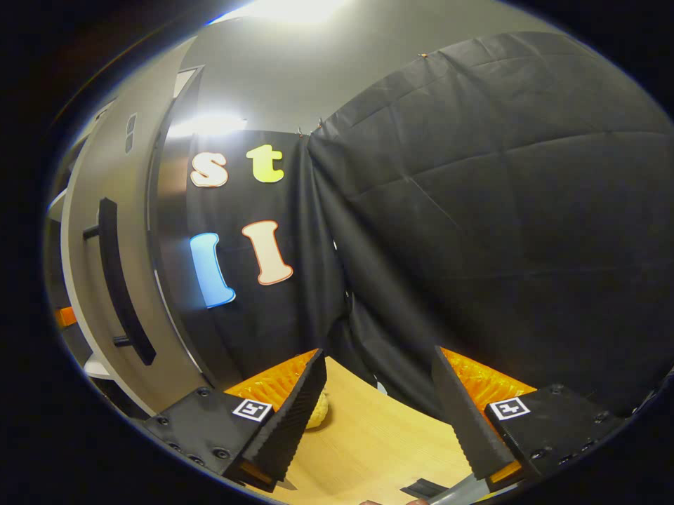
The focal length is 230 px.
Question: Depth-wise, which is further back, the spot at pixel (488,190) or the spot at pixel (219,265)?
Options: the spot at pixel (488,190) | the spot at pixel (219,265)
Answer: the spot at pixel (219,265)

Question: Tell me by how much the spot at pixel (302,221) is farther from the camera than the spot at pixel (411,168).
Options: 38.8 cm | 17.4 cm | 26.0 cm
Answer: 38.8 cm

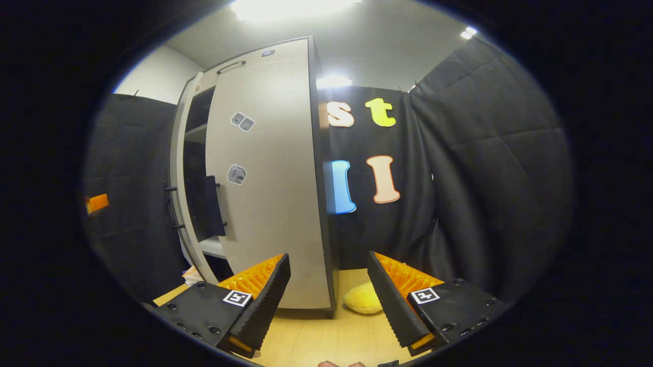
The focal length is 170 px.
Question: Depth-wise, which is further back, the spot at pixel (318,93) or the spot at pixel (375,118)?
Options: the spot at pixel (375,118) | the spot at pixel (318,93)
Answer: the spot at pixel (375,118)

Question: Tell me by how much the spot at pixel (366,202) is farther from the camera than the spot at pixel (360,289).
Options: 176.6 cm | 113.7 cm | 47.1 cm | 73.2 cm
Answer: 47.1 cm

